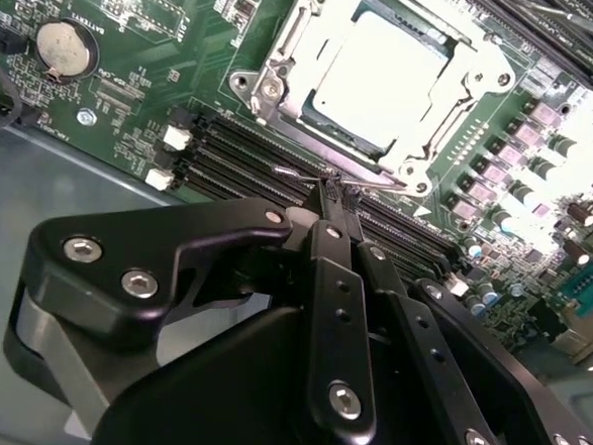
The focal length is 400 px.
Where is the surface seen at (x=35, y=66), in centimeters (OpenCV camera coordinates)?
(-10.7, -6.5, 16.5)

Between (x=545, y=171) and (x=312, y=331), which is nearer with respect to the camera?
(x=312, y=331)

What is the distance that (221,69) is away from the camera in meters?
0.164

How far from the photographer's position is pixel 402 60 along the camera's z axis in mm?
155

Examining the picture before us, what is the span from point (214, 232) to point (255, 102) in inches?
3.48

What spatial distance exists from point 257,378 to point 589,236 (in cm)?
20.0

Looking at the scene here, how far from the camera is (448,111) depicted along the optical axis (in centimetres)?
16.6

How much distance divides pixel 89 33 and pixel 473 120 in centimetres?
16.3

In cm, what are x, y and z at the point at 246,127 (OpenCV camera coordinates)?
(-2.2, -4.1, 17.5)

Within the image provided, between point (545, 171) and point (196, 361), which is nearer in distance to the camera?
point (196, 361)

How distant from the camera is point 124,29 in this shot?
15.8 cm

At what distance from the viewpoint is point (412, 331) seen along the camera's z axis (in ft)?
0.292

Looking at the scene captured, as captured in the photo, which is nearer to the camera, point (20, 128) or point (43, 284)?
point (43, 284)

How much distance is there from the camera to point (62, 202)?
0.587 feet

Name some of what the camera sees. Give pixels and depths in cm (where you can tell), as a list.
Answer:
- thin silver wire lever (293,174)
- green circuit board (131,118): 17.4 cm
- thin silver windowed cpu cover (283,71): 16.0 cm

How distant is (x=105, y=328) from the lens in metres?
0.068

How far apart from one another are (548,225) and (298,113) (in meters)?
0.136

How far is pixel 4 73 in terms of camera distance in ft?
0.500
